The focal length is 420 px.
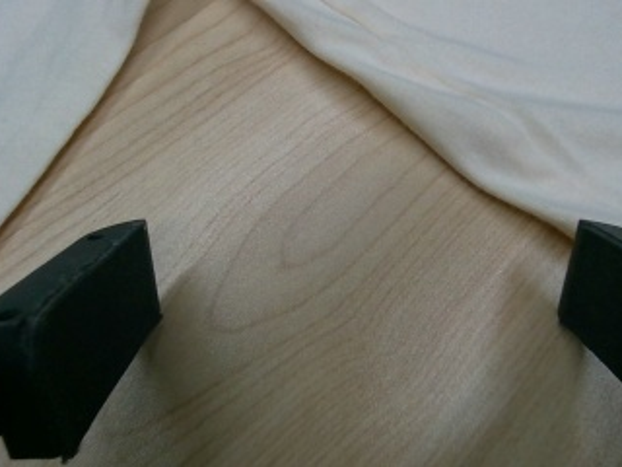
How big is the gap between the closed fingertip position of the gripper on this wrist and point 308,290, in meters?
0.021

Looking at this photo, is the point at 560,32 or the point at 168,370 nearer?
the point at 168,370

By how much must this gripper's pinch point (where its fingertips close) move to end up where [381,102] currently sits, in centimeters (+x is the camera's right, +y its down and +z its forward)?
(0.7, -4.4, 0.8)

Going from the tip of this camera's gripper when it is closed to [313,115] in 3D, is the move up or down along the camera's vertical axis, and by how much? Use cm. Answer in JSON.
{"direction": "up", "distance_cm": 4.0}

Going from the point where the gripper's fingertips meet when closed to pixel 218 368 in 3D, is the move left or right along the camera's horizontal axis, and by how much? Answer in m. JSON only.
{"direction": "left", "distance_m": 0.033}

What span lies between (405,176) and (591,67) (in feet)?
0.230

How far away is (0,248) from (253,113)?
0.072m

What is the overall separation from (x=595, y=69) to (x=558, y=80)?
0.013 metres

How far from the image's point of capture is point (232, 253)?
0.336 feet

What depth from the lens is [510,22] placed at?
131 mm

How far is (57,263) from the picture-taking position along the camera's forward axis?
66mm

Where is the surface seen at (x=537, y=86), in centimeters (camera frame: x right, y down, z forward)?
(6.6, -4.3, 12.0)

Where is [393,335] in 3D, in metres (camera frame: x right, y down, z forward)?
(0.018, 0.023, 0.094)

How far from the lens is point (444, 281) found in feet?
0.323

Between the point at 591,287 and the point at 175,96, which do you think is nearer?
the point at 591,287

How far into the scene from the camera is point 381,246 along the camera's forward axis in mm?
102

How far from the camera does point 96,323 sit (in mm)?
65

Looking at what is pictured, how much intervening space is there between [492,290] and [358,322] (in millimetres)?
32

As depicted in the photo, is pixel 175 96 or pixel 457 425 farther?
pixel 175 96

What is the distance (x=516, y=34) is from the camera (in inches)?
5.07

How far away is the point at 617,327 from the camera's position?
2.83 inches

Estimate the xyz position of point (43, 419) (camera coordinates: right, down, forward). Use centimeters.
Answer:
(-3.5, 2.5, 5.6)

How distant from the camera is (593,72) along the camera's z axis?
12.2 cm

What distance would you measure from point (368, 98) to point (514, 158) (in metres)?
0.043

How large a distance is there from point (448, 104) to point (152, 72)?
8.7cm
